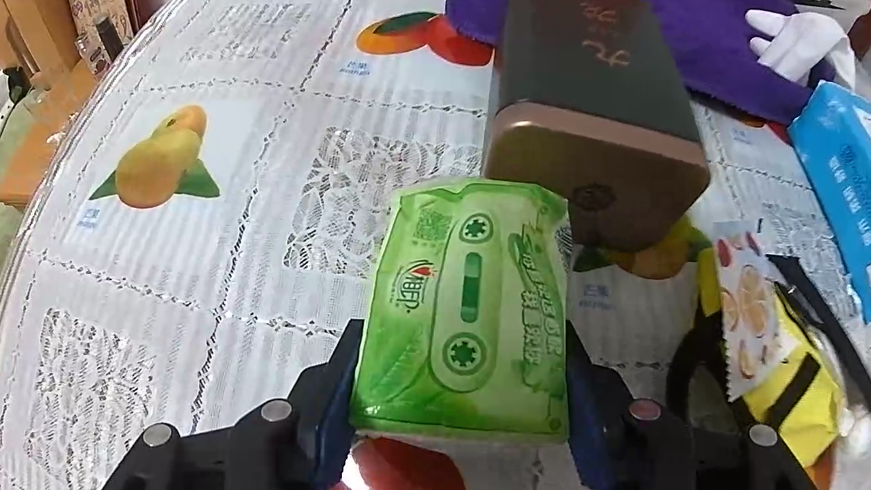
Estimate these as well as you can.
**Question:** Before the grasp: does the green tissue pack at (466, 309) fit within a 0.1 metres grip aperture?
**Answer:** Yes.

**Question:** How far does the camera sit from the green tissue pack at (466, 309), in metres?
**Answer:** About 0.100 metres.

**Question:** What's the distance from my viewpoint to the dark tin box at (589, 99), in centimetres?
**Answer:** About 13.1 centimetres.

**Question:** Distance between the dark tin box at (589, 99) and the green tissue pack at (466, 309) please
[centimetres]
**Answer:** About 8.1 centimetres.

